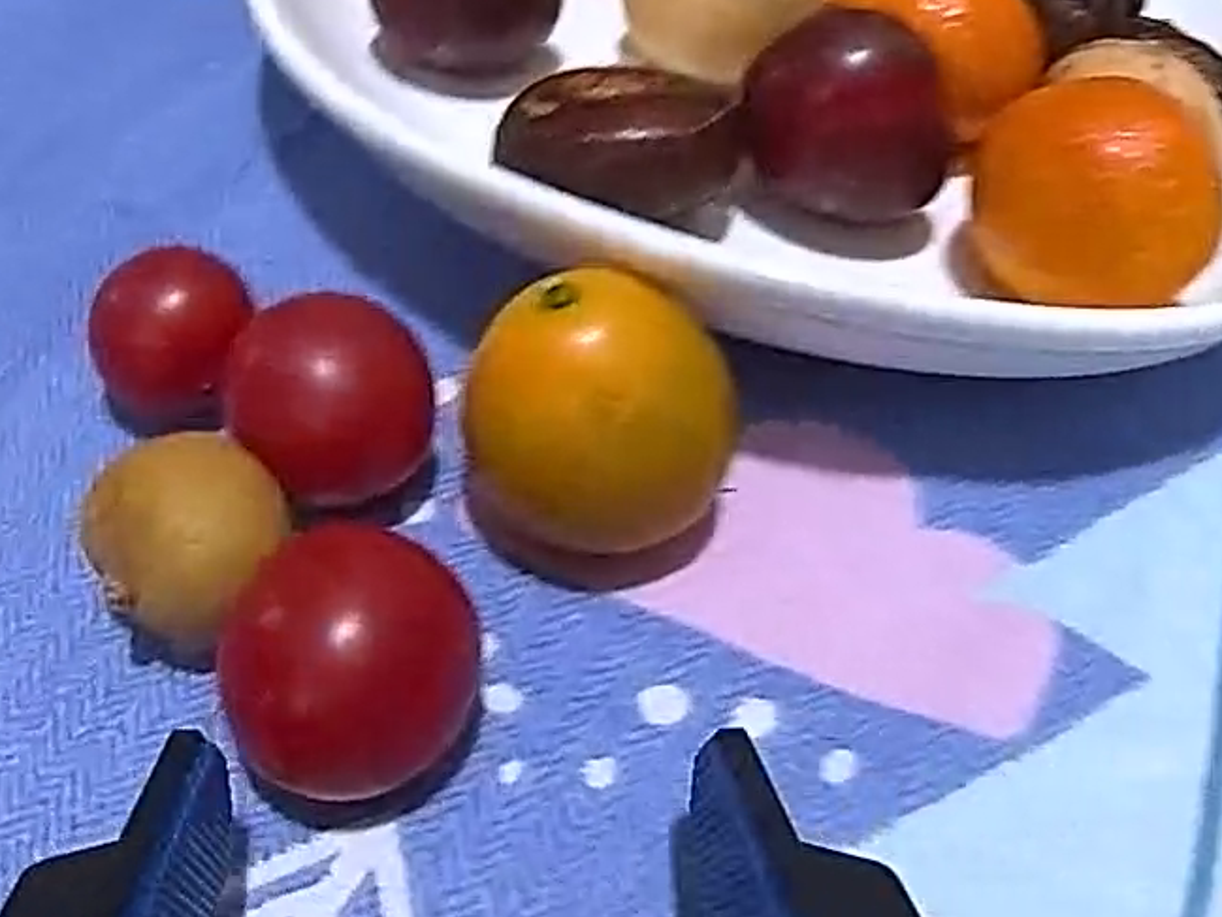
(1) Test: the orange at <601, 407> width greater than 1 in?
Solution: yes
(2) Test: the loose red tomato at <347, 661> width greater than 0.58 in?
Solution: yes
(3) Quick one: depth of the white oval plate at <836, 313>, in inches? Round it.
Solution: Roughly 6 in.
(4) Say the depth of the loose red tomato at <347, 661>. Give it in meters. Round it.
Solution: About 0.13 m from the camera.
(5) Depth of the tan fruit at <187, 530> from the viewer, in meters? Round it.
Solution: 0.14 m from the camera.
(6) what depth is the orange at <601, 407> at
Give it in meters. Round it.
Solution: Close to 0.14 m.
